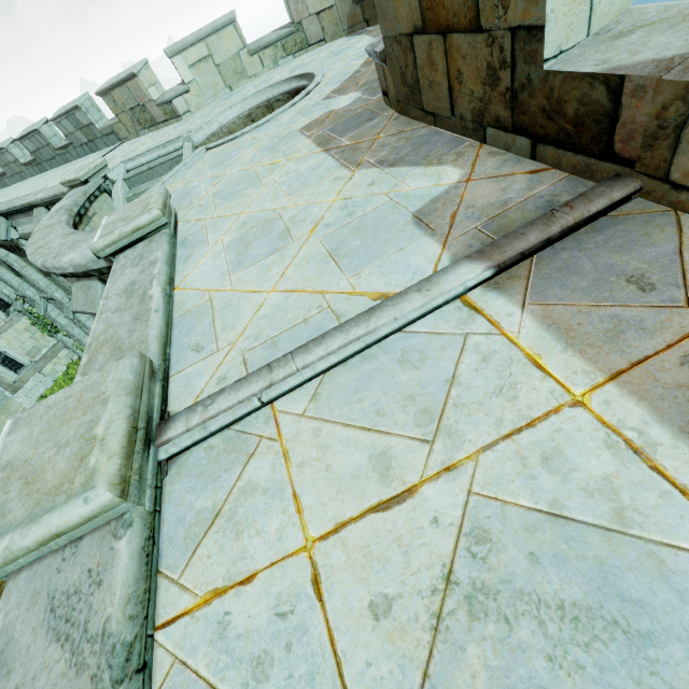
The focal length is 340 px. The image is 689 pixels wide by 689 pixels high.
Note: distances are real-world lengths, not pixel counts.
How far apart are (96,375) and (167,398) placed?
16.6 inches

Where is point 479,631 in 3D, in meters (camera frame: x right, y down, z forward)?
(0.41, 0.88, 1.05)

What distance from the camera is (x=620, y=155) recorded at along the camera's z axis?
6.26 feet

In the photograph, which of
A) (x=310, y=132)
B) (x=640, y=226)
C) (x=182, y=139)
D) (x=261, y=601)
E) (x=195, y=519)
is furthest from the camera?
(x=182, y=139)

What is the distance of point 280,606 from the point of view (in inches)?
50.7

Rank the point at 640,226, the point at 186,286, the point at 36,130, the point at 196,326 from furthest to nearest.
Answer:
the point at 36,130 → the point at 186,286 → the point at 196,326 → the point at 640,226

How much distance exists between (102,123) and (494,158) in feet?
49.9

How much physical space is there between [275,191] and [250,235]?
0.87 metres

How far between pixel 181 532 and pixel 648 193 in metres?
2.98

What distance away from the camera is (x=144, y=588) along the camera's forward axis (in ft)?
4.74

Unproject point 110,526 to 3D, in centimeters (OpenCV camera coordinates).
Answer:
(-109, 85, 160)

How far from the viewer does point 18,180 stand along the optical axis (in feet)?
57.0

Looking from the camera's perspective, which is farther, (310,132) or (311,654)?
(310,132)

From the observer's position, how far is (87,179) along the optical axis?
8500 mm

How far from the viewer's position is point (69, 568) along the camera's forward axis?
1.54m

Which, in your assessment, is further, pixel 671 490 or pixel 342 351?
pixel 342 351

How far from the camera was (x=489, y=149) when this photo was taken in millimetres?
2854

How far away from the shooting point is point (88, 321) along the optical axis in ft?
59.5

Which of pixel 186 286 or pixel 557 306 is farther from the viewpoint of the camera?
pixel 186 286

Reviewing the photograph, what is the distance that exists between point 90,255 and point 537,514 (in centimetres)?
551

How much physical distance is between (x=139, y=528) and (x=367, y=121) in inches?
188

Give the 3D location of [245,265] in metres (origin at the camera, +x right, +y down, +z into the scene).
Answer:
(-0.89, -0.71, 3.10)

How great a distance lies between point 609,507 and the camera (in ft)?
3.70
